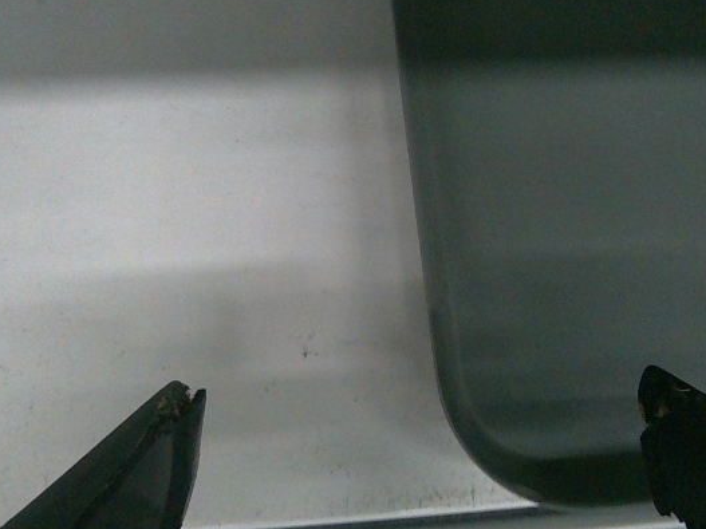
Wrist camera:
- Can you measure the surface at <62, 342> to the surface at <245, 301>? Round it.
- 2 in
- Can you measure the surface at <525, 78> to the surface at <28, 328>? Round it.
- 6 in
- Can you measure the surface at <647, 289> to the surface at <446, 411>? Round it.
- 3 in
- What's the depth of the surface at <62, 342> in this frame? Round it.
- 6 in
